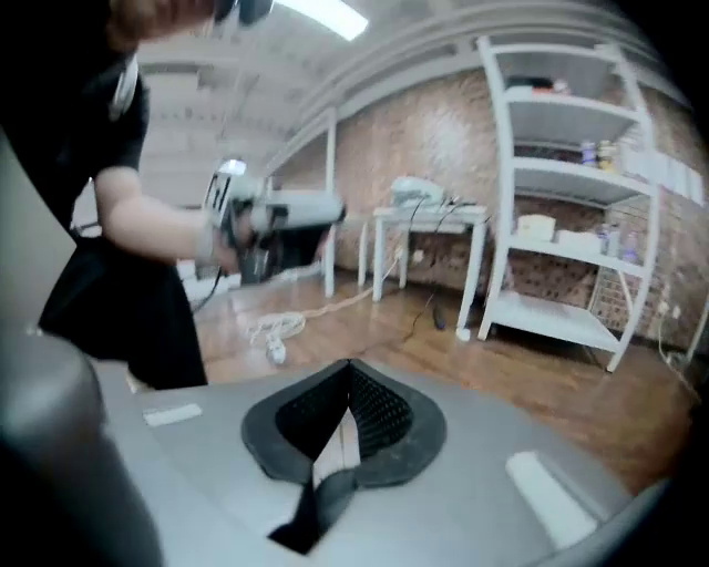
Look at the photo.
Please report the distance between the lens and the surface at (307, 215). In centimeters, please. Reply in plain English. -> The surface at (307, 215) sits 16.8 centimetres from the camera.
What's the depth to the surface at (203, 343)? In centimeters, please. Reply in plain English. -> From the lens, the surface at (203, 343) is about 80.3 centimetres away.
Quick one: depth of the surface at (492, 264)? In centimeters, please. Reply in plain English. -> Measured from the camera, the surface at (492, 264) is 115.9 centimetres away.
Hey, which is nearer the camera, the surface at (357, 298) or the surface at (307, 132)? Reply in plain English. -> The surface at (357, 298) and the surface at (307, 132) differ in depth, and the closer of them is the surface at (357, 298).
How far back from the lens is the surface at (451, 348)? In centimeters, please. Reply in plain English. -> Along the camera's viewing axis, the surface at (451, 348) is 79.4 centimetres out.
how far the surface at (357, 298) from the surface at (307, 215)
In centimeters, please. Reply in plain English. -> The distance separating the surface at (357, 298) and the surface at (307, 215) is roughly 135.7 centimetres.
